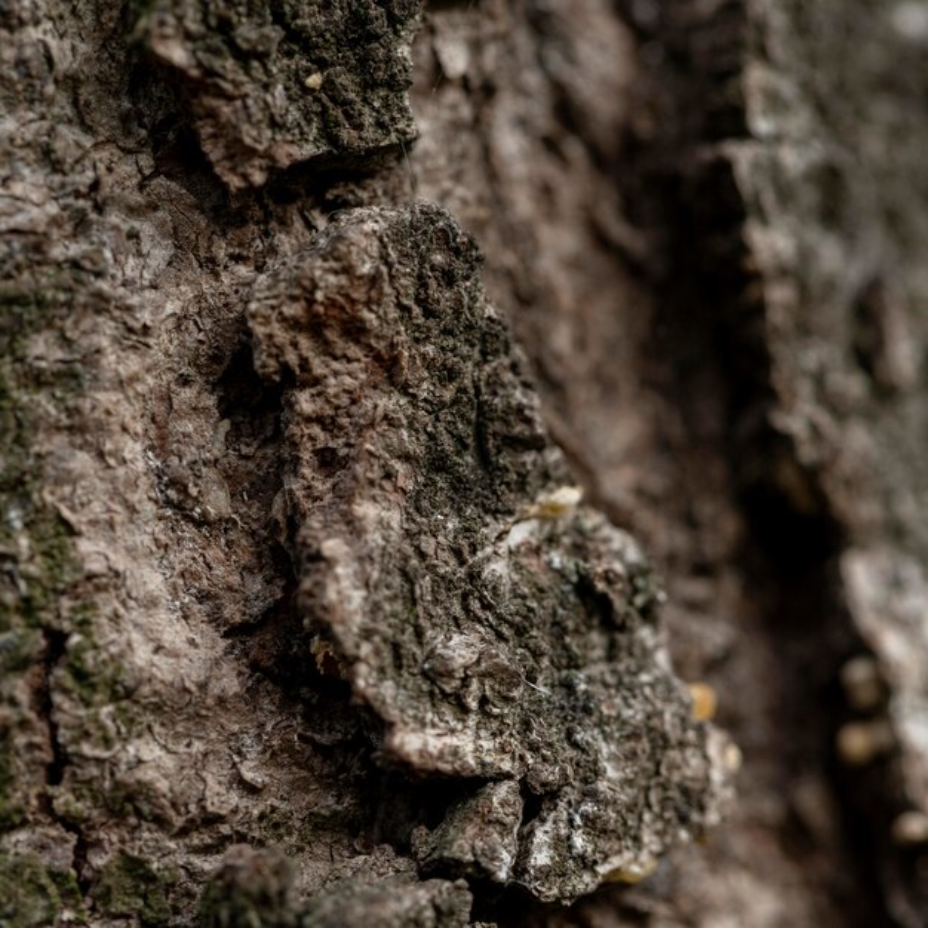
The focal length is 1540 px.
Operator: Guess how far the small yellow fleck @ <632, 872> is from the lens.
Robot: Depth: 114 mm.
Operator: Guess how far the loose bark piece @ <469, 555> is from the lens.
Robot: Depth: 111 mm.
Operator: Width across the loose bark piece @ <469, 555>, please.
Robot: About 21 mm across.
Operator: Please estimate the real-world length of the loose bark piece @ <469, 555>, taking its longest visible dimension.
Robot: 49 mm, roughly.
